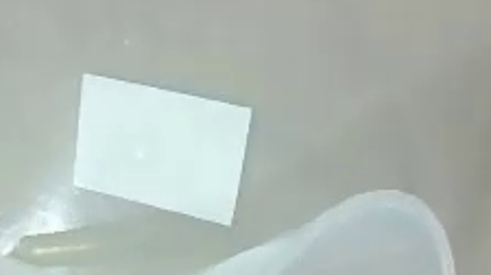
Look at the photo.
Query: Can you estimate how wide the white label actually is?
(A) 4.9in (B) 2.1in (C) 1.4in (D) 3.2in
Result: C
Query: How far does the white label extend at its longest?
(A) 3.4in (B) 5.8in (C) 2.0in
Result: C
Query: What's the distance from my viewpoint to the white label?
(A) 6.1in (B) 8.9in (C) 12.9in
Result: B
